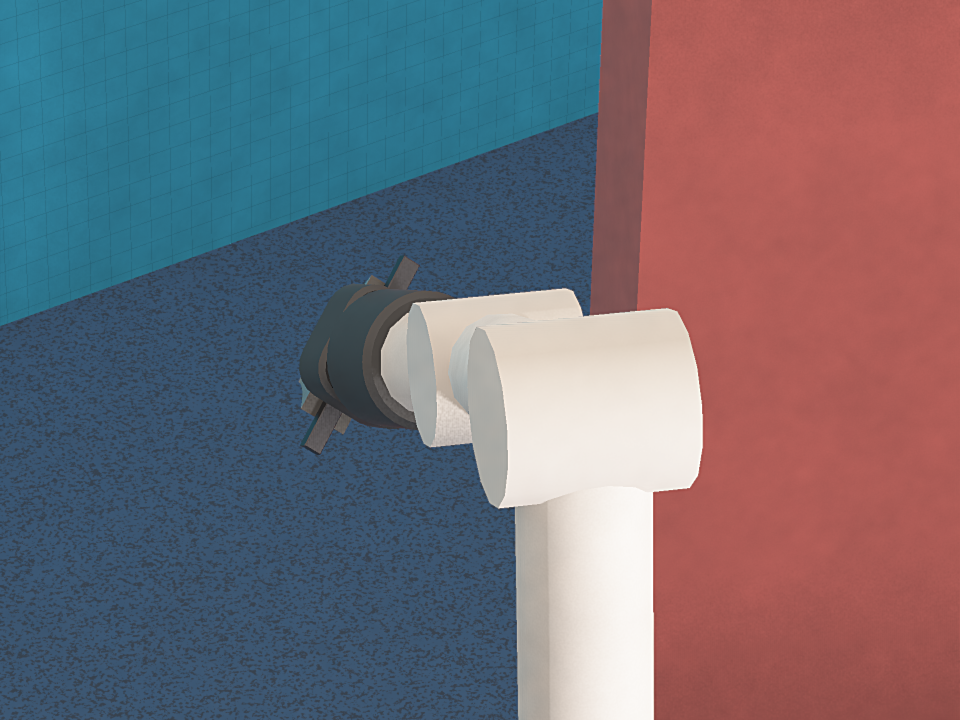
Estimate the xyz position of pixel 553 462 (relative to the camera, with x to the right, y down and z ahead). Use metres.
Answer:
(0.025, 0.034, 1.359)

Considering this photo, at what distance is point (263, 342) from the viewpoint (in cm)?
406.4

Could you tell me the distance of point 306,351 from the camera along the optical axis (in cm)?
185.2

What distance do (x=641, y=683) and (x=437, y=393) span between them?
0.322 meters

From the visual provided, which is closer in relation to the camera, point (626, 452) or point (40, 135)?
point (626, 452)

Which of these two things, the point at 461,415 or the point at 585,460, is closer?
the point at 585,460

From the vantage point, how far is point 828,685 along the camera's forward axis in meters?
2.725

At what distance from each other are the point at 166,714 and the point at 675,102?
1.217 meters

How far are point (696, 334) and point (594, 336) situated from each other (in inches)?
47.02

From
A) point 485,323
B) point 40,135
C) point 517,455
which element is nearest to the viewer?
point 517,455

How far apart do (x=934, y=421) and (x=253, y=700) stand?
42.16 inches

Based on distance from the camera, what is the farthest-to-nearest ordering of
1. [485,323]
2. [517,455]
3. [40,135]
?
[40,135], [485,323], [517,455]

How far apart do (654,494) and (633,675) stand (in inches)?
47.76

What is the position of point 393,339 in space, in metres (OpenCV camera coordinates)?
(-0.038, -0.009, 1.790)

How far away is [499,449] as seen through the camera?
1367 millimetres

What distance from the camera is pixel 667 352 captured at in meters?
1.368

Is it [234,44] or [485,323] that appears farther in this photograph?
[234,44]

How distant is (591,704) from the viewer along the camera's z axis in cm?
140.3

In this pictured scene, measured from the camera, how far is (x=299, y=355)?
4.044m

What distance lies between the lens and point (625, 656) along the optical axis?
1401mm

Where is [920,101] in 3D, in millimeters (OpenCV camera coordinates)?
(271, -159, 2503)

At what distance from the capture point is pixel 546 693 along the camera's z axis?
4.614ft

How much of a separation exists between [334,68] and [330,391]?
240.6 centimetres
